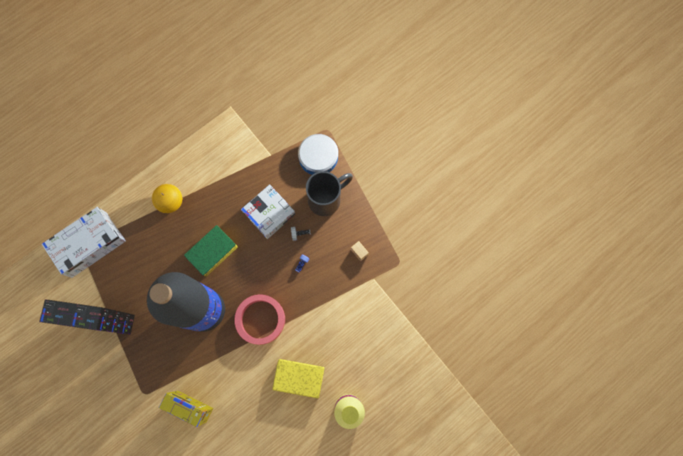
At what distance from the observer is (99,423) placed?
3.773ft

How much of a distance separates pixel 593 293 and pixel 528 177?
1.372ft

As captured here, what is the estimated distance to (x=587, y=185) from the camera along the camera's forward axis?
1.914 m

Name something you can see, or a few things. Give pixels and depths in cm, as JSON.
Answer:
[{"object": "bottle", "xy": [185, 303], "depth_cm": 94.5}, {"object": "box", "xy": [186, 408], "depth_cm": 107.5}]

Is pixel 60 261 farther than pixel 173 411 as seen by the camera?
Yes

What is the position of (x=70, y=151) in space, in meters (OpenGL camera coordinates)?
(-0.890, 0.251, -1.919)

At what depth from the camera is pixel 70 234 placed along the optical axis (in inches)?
46.40

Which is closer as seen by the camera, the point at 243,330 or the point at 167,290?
the point at 167,290

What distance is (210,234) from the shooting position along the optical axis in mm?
1206

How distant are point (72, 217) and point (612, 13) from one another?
1957 millimetres

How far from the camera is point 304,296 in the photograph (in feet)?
3.966

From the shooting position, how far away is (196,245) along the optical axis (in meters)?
1.201

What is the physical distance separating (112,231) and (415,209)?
3.277ft

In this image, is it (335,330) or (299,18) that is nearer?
(335,330)

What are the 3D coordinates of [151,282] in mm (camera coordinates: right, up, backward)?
(-394, -113, -1211)

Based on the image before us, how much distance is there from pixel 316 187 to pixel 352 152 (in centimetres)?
69.8

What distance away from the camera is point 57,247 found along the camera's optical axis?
1172 millimetres

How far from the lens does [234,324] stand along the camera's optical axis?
3.919ft
